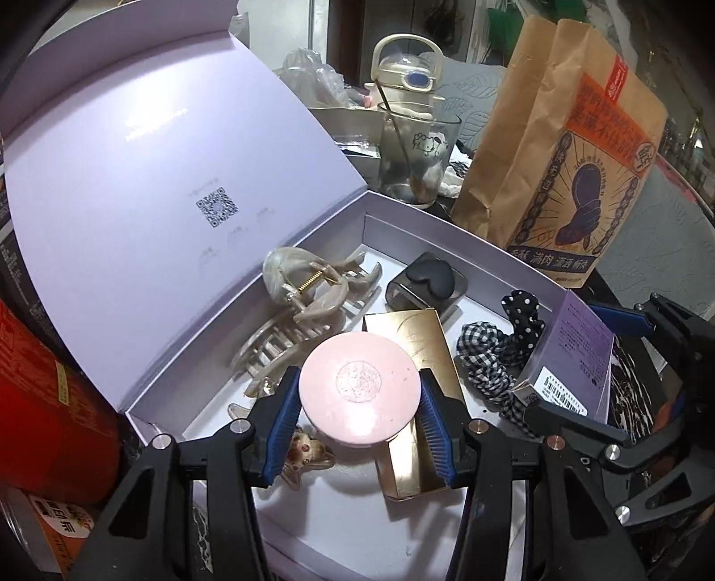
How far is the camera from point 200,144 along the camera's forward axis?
0.407 feet

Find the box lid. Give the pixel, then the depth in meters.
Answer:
(134, 192), 0.100 meters

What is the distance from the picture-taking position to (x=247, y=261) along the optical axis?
0.455 ft

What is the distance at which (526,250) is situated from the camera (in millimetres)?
193

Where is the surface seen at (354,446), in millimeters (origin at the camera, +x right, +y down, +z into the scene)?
(-1, 54, 94)

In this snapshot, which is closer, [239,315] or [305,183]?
[239,315]

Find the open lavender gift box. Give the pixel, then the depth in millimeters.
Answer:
[474,244], 183 millimeters

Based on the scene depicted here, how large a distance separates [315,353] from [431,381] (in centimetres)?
4.9

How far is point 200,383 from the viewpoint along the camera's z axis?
132 millimetres

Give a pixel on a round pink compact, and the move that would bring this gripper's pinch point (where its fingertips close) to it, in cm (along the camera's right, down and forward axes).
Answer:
(360, 391), offset (0.2, 0.0, -2.8)

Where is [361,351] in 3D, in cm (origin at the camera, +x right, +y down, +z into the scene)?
(0.2, 2.1, 11.3)

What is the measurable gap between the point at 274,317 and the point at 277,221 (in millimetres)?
58

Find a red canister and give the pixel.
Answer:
(40, 393)

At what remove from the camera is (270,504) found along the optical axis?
117mm

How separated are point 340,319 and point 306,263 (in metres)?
0.040

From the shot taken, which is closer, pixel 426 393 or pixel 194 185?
pixel 426 393

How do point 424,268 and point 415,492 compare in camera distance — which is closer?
point 415,492

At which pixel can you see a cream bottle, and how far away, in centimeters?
(405, 72), 24.1 centimeters

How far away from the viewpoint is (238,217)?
13.7cm

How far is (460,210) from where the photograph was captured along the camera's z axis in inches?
9.74

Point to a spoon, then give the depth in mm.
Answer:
(401, 136), 238 mm

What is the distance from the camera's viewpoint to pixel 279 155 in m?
0.156

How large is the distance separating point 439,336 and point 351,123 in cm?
20.0
